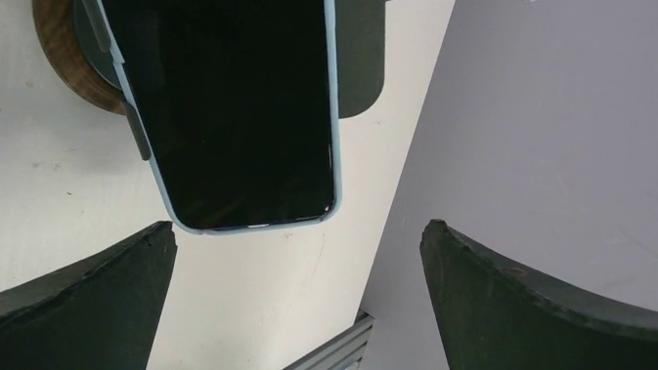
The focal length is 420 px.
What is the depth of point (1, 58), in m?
0.169
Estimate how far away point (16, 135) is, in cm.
18.2
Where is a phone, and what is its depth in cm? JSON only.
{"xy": [219, 6], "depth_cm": 13.7}
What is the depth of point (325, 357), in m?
0.532
